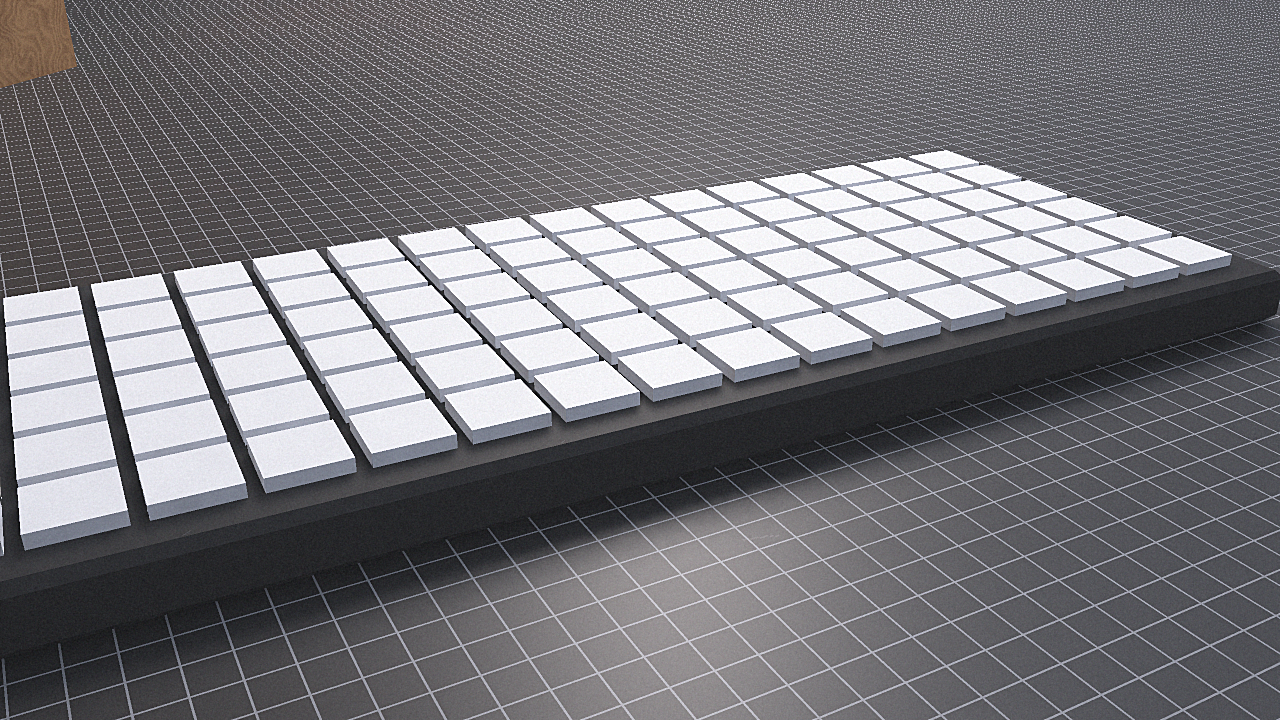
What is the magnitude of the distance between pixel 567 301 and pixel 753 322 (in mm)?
43

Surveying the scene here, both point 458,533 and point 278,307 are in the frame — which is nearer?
point 458,533

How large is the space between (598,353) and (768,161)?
0.207 metres

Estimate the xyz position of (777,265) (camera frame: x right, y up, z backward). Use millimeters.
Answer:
(34, 24, -299)

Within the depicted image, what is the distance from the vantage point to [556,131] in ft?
1.587

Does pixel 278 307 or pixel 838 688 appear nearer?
pixel 838 688

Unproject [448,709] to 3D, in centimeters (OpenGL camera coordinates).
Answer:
(-2.9, -5.2, -17.8)

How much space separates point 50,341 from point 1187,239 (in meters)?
0.281

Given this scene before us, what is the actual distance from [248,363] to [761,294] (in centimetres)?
11.6

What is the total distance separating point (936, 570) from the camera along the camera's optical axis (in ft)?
0.690

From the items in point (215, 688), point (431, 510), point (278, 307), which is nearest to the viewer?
point (215, 688)

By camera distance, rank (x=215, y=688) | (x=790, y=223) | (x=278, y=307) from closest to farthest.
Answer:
(x=215, y=688) → (x=278, y=307) → (x=790, y=223)

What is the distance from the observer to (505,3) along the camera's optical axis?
2.555 feet

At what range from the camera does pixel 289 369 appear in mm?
245

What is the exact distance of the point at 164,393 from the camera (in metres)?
0.235

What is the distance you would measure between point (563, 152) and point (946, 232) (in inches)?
7.09

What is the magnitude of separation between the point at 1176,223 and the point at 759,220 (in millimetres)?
146

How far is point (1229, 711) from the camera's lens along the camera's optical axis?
0.178 meters

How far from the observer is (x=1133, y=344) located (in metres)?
0.286

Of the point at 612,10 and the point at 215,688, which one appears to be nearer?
the point at 215,688

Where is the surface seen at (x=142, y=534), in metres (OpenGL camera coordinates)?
(-0.082, -0.029, -0.196)

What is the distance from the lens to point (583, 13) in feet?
2.439

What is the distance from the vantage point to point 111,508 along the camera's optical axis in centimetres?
19.7
